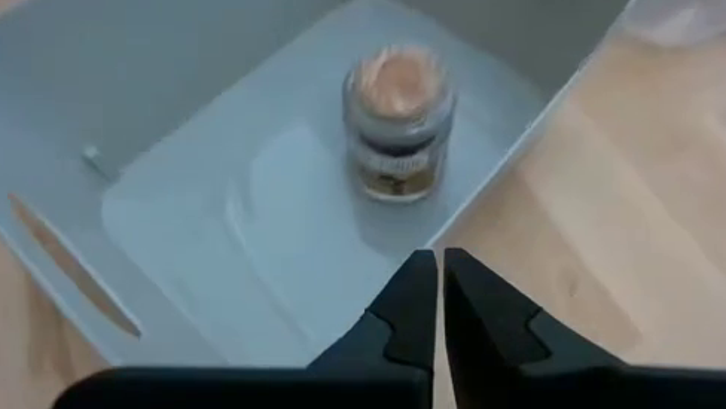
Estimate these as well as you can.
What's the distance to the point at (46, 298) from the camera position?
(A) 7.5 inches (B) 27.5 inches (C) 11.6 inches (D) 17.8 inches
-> A
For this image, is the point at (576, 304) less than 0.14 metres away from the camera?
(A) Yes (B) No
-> B
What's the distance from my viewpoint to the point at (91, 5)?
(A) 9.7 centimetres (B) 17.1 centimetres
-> B
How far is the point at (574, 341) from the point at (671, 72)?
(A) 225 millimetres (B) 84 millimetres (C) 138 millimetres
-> A
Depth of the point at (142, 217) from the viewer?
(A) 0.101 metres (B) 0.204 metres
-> B
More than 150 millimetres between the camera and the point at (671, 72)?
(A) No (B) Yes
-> B
